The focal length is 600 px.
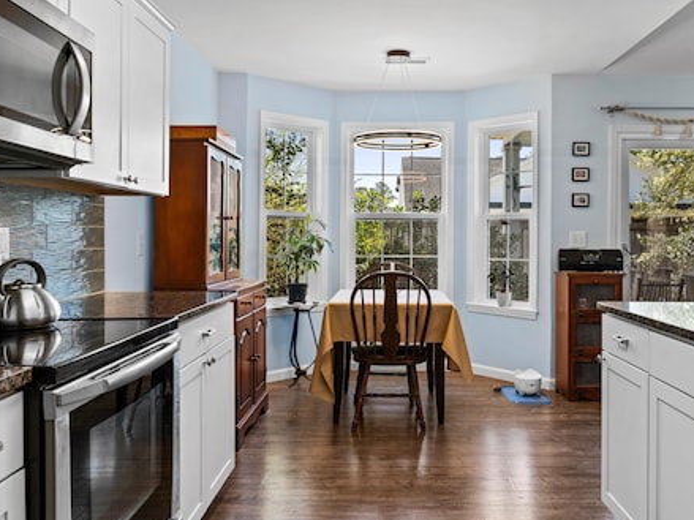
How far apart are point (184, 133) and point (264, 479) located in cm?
188

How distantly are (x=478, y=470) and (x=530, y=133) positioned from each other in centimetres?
296

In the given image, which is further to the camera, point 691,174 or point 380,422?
point 691,174

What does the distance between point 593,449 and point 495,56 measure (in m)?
2.71

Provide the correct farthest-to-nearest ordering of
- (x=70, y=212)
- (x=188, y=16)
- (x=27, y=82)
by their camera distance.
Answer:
(x=188, y=16) → (x=70, y=212) → (x=27, y=82)

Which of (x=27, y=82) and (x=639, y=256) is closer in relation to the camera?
(x=27, y=82)

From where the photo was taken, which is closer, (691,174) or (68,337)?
(68,337)

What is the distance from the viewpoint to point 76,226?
2.74m

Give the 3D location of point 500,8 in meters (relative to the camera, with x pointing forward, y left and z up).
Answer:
(3.33, -0.88, 1.44)

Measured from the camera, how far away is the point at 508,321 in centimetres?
506

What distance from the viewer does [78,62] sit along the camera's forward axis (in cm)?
174

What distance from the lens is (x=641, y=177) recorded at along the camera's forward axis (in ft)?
15.7

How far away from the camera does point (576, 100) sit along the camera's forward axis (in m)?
4.74

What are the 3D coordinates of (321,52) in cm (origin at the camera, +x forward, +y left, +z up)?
(425, 18, 147)

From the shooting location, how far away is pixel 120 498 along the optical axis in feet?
5.43

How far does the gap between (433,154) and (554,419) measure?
255cm

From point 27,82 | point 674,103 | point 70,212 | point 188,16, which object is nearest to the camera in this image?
point 27,82

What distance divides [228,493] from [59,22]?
2.10 meters

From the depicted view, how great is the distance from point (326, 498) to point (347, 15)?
2.62 meters

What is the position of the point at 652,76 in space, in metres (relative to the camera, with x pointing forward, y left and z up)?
(4.74, -2.51, 1.51)

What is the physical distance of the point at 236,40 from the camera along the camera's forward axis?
402 cm

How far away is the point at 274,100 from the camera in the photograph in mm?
5027

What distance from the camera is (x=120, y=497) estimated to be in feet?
5.44
